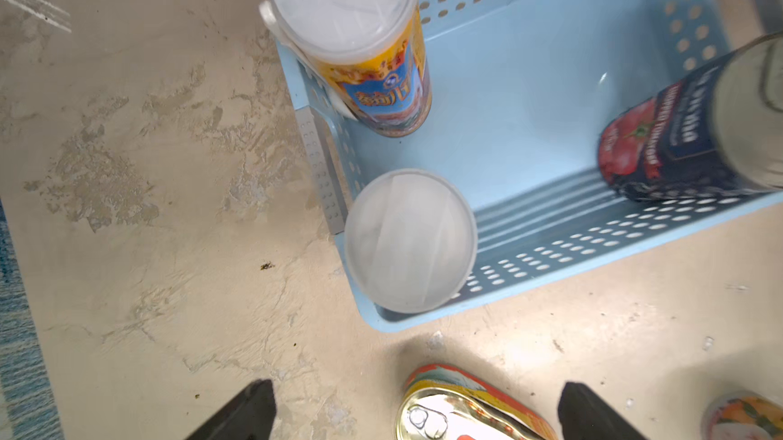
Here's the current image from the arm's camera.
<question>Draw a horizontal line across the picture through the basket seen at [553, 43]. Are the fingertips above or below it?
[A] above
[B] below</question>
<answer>[B] below</answer>
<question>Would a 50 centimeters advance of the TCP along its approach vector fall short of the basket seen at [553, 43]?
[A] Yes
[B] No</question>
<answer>[B] No</answer>
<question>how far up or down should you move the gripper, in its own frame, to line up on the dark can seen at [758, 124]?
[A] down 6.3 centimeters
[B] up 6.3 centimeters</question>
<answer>[B] up 6.3 centimeters</answer>
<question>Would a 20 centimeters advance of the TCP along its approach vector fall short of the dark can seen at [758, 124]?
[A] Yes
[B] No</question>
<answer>[B] No</answer>
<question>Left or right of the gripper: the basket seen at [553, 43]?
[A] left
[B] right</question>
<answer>[B] right</answer>
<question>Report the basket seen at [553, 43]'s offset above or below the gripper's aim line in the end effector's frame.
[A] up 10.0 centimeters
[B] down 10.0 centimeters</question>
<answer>[A] up 10.0 centimeters</answer>
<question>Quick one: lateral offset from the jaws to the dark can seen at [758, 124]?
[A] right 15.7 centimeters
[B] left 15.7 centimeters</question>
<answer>[A] right 15.7 centimeters</answer>
